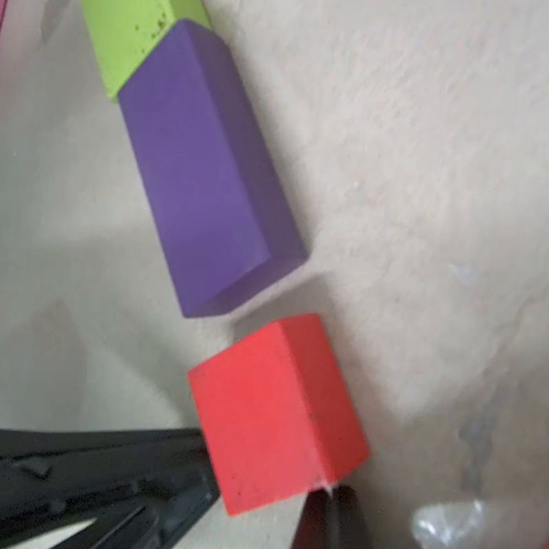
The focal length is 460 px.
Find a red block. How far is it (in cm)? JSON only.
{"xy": [283, 432], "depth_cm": 9.1}
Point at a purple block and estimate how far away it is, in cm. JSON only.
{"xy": [228, 233], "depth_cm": 9.9}
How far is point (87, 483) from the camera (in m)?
0.103
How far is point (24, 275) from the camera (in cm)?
17.3
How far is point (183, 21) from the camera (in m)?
0.109
